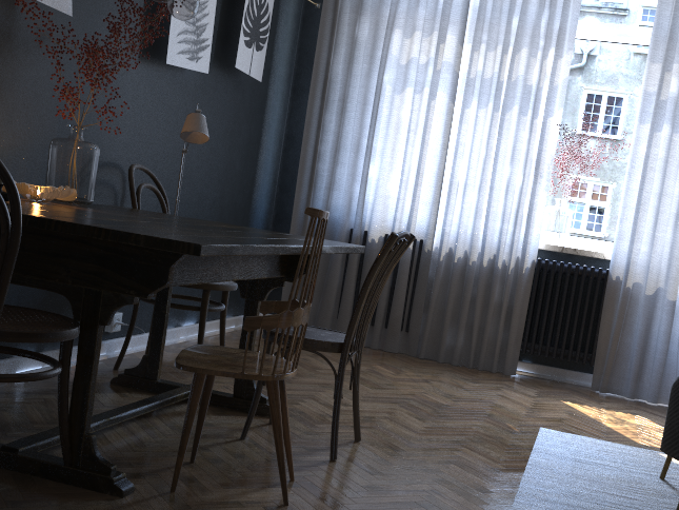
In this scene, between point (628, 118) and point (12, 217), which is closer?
point (12, 217)

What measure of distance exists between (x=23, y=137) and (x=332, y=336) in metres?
1.41

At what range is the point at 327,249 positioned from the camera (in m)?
3.30

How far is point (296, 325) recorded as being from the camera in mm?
2635

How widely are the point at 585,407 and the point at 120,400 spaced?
260cm

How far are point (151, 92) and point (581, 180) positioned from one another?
2.88 meters

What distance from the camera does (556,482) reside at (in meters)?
3.33

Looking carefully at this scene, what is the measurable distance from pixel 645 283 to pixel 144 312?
289 centimetres

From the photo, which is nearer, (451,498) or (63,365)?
(63,365)

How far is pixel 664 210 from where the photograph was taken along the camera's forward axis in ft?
17.8

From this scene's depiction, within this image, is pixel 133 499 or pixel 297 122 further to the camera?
pixel 297 122

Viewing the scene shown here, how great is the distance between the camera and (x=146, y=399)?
135 inches

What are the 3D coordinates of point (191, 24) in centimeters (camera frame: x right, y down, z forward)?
(-72, -111, 458)

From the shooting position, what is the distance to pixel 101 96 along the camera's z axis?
4084 millimetres

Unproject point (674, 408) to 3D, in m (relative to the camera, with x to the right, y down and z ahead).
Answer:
(0.87, 0.40, 2.39)

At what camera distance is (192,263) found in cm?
283

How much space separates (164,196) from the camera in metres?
4.47

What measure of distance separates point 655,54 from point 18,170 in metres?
3.70

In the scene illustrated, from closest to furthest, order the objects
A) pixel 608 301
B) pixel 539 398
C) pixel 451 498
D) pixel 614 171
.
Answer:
pixel 451 498 < pixel 539 398 < pixel 608 301 < pixel 614 171

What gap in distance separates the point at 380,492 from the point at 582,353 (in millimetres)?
3090

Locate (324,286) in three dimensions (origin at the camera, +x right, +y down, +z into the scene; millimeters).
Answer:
(-95, 203, 6062)

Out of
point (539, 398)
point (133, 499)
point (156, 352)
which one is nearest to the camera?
point (133, 499)

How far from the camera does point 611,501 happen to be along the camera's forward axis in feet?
10.5
